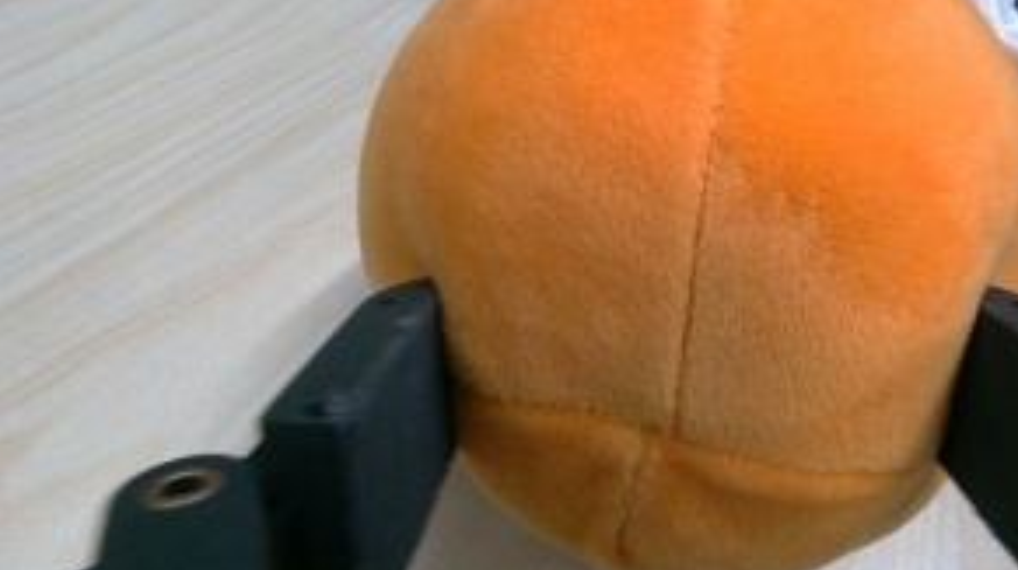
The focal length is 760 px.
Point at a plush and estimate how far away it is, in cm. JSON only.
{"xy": [711, 176], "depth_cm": 7.7}
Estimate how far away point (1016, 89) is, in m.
0.091
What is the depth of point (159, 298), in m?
0.179
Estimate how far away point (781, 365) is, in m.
0.079
